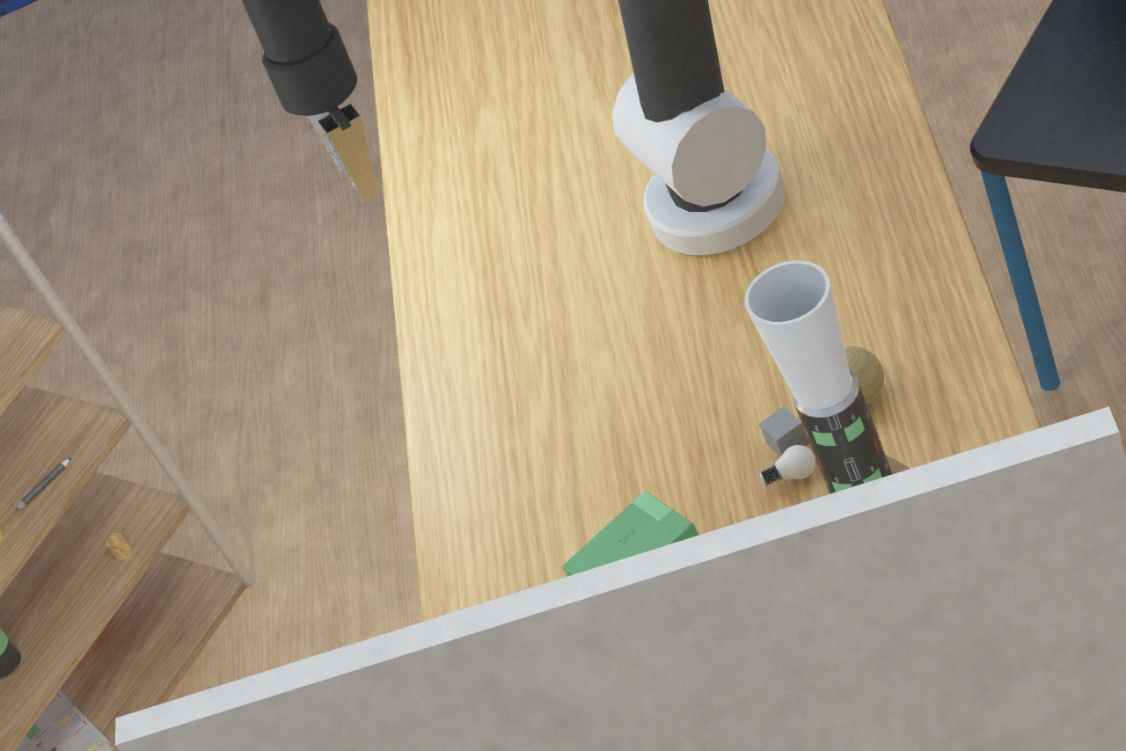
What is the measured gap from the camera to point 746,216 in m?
2.31

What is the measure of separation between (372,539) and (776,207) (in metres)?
1.36

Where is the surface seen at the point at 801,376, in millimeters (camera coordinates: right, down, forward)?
(181, 1, 1755)

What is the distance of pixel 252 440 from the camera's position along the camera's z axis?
376.3 centimetres

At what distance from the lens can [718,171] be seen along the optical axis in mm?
2274

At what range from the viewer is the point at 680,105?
2.24 m

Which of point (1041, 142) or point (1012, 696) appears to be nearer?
point (1012, 696)

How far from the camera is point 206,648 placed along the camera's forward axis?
11.431ft

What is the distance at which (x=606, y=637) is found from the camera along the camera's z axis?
1.35 meters

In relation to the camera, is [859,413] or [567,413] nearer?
[859,413]

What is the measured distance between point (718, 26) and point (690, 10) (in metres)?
0.41

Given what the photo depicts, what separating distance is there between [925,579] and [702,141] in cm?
96.3

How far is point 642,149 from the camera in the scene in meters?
2.29

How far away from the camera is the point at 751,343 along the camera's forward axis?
2.23m

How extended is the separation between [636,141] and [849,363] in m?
0.35

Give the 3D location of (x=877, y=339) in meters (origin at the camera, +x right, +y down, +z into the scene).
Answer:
(0.296, -0.034, 2.183)

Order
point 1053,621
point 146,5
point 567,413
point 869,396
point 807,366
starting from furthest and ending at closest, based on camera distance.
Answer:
1. point 146,5
2. point 567,413
3. point 869,396
4. point 807,366
5. point 1053,621
